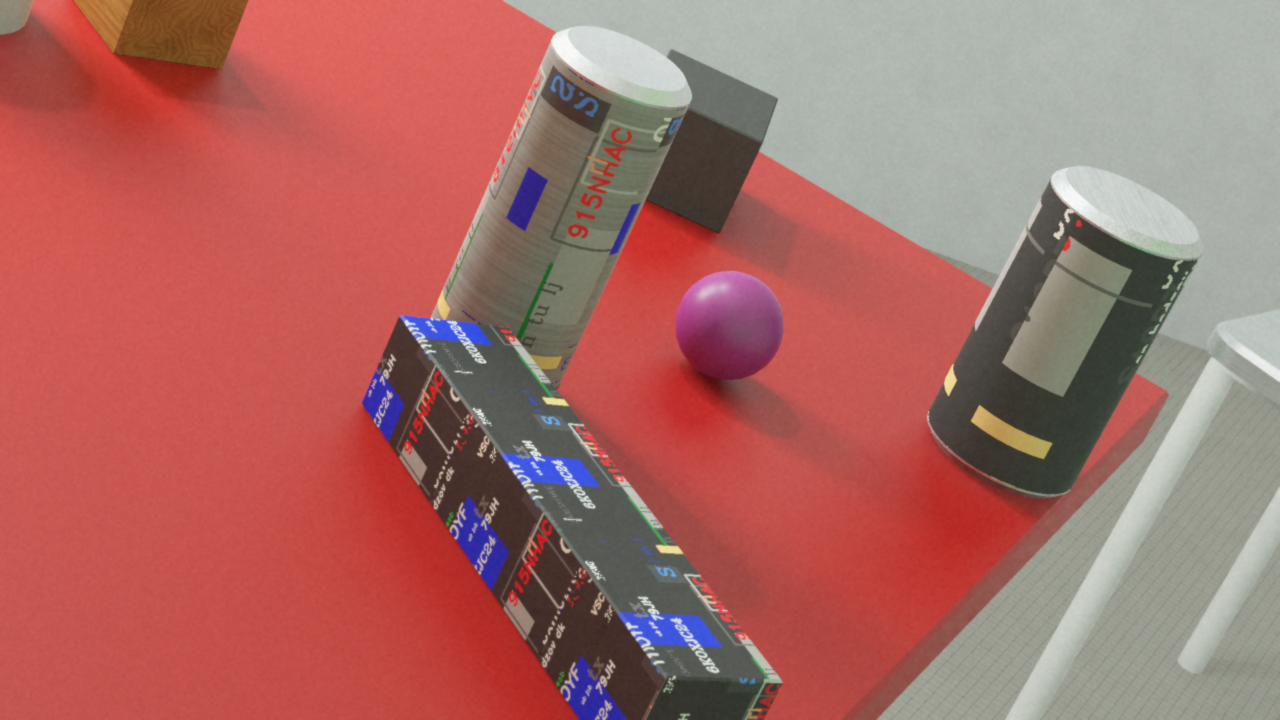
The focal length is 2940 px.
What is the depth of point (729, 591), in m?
1.01
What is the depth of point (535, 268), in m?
1.03
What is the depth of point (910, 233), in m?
3.82
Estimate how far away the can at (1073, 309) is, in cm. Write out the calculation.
Real span ≈ 13.4 cm
Edges: (980, 479), (1142, 186)
Apparent span = √((1142 − 980)² + (479 − 186)²) = 335 px
Depth = focal length × real span / apparent span = 2940 × 13.4 / 335 = 117.6 cm
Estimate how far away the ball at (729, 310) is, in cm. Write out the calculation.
Real span ≈ 4.2 cm
Edges: (729, 271), (729, 379)
Apparent span = 379 − 271 = 108 px
Depth = focal length × real span / apparent span = 2940 × 4.2 / 108 = 114.3 cm
